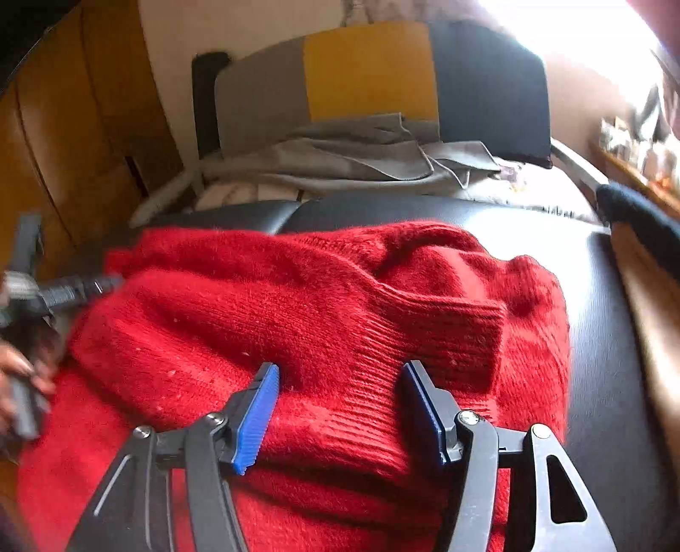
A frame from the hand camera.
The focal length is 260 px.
> Pick the farther one: the surface at <192, 472> or the surface at <436, 225>.
The surface at <436, 225>.
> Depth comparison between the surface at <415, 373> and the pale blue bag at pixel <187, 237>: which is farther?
No pale blue bag in this image.
> Any red sweater in view? (yes/no)
Yes.
